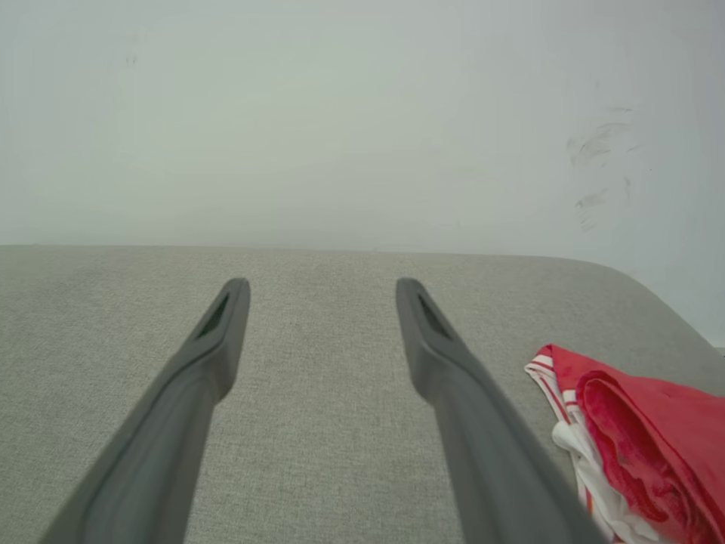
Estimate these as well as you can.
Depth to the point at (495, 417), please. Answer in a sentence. The distance from the camera to the point at (495, 417) is 6.8 cm.
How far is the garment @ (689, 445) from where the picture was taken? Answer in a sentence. The garment @ (689, 445) appears at a camera distance of 22.1 cm.
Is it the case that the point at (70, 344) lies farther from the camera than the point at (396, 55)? no
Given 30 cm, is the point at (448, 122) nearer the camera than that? no
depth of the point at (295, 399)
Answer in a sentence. From the viewpoint of this photo, the point at (295, 399) is 28.0 cm away.
